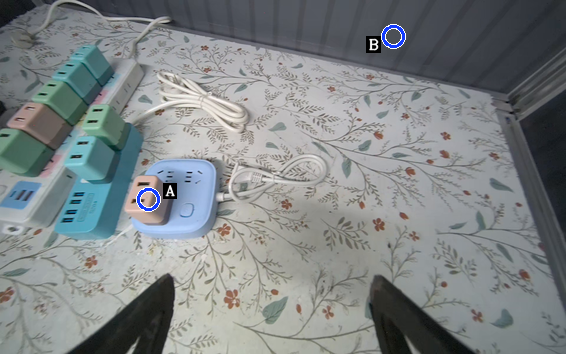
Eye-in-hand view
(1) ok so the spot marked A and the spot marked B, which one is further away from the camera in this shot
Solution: The spot marked B lies farther out.
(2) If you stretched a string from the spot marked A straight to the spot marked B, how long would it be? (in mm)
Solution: Best guess: 515 mm.
